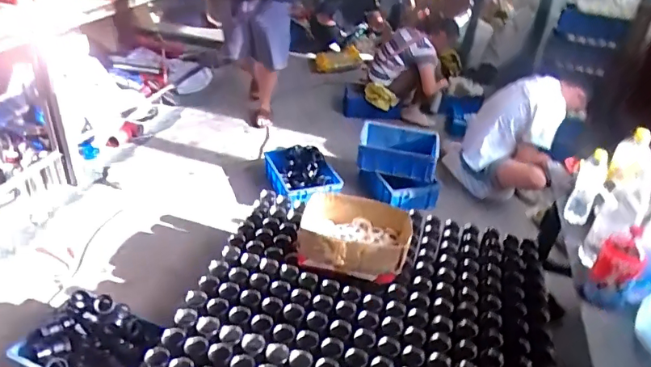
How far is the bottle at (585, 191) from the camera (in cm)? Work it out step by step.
Opposite edges: (600, 148), (575, 225)
True size ~ 24.5 cm
Apparent size = sqrt((600 - 575)**2 + (225 - 148)**2) = 81 px
Focal length ~ 490 px
Distance = focal length * true size / apparent size = 490 * 24.5 / 81 = 148.2 cm
